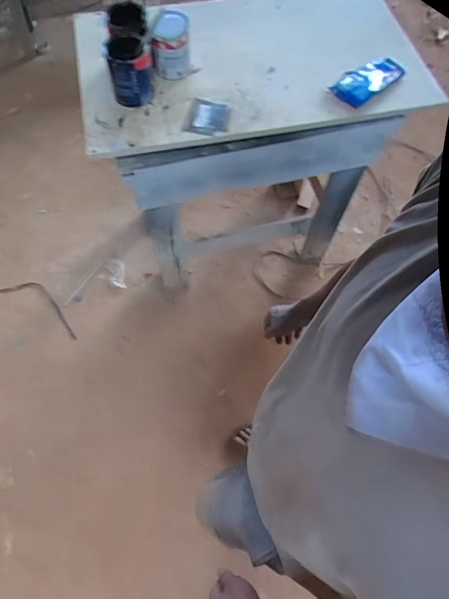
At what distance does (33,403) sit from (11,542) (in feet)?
1.430

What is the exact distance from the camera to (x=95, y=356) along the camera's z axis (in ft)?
4.892

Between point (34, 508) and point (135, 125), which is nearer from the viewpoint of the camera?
point (135, 125)

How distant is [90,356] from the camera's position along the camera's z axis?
148.9cm

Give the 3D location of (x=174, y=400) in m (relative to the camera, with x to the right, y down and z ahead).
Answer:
(-0.185, 0.371, 1.437)

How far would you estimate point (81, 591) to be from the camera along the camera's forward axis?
3.989 ft

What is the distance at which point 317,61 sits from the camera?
1.155m

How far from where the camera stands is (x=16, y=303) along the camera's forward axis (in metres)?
1.599

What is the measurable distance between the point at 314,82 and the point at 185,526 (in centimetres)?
143.6

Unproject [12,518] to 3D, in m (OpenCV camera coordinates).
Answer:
(-0.700, 0.723, 1.289)

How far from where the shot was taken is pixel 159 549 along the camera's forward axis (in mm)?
1268

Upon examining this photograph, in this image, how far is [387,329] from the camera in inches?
9.99

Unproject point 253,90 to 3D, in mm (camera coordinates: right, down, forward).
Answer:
(78, -559, 1049)

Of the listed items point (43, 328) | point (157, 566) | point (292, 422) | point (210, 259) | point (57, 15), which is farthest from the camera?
point (57, 15)

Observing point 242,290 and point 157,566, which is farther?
point 242,290

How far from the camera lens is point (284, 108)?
3.432 ft

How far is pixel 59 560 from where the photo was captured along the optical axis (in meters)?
1.249

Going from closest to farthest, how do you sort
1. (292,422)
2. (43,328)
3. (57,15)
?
1. (292,422)
2. (43,328)
3. (57,15)

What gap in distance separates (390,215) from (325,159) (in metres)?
0.824

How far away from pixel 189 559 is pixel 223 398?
0.520 metres

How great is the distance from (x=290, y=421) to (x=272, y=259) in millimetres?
1314

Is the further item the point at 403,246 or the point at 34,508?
the point at 34,508

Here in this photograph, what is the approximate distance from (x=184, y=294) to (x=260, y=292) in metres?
0.322
